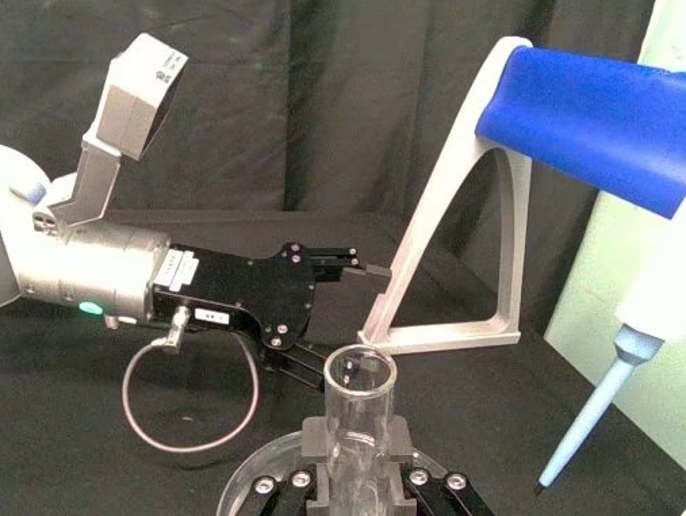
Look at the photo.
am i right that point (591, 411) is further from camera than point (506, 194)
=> Nope.
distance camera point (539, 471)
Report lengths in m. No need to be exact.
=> 0.40
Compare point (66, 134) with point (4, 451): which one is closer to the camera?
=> point (4, 451)
